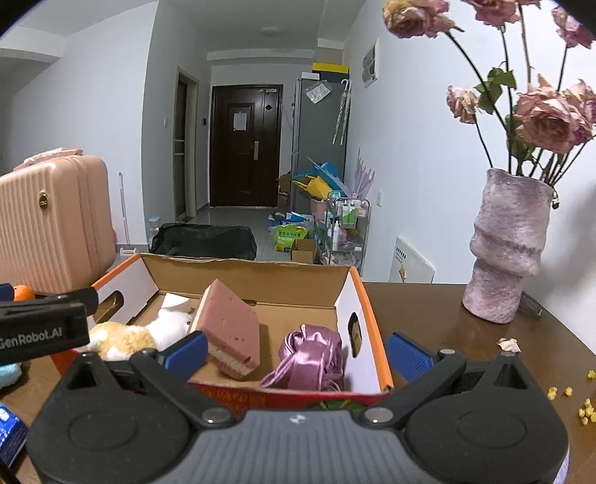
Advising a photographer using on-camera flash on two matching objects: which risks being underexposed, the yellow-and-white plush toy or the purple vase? The purple vase
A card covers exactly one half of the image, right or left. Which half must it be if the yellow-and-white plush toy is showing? Right
